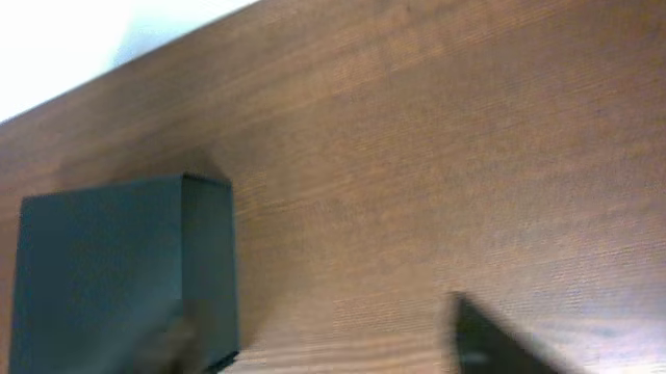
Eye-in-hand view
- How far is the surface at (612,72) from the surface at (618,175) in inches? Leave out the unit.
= 3.5
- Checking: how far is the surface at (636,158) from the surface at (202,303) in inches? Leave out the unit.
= 15.2
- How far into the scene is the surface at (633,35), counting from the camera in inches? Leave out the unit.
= 11.1
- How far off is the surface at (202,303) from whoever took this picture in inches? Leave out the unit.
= 11.9
